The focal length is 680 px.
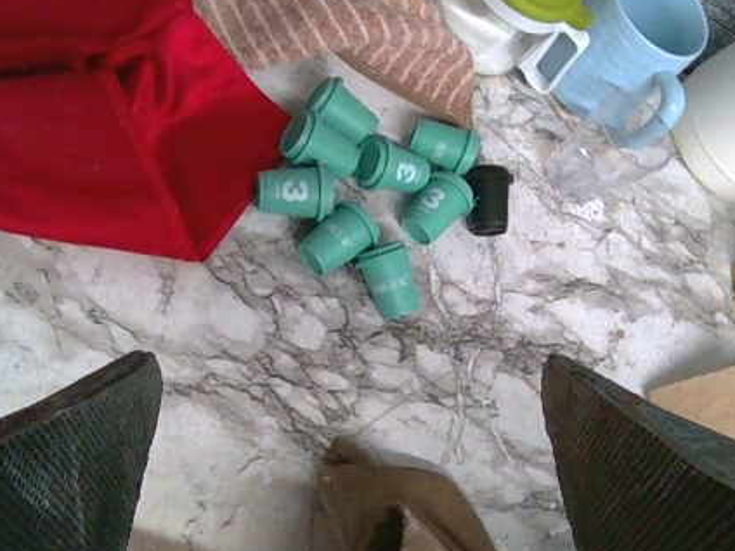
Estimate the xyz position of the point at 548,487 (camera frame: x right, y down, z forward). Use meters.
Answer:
(0.115, 0.136, 0.432)

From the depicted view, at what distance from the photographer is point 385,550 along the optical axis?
12.55 inches

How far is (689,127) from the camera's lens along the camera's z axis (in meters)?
0.578

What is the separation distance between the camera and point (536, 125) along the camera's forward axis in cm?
53.2

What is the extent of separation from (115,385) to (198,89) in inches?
12.71

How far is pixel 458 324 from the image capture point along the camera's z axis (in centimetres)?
44.4

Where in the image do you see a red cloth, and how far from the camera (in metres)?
(9, 58), 0.351 metres

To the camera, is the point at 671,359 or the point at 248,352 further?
the point at 671,359

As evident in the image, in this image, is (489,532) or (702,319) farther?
(702,319)

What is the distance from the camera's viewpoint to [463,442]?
1.370ft

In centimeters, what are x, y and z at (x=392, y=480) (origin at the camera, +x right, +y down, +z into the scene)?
(1.3, 11.1, 36.4)

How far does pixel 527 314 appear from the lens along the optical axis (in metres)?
0.470

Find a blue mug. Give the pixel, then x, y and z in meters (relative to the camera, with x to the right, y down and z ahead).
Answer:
(642, 40), at (0.189, -0.162, 0.471)

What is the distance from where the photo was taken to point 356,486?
35.7 centimetres

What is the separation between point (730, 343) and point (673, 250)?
8.7 centimetres

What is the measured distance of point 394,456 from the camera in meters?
0.396

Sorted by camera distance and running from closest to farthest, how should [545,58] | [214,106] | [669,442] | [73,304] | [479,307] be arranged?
[669,442], [73,304], [214,106], [479,307], [545,58]

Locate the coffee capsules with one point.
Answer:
[396,165]

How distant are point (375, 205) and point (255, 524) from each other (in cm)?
21.0

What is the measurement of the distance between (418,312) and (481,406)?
71mm
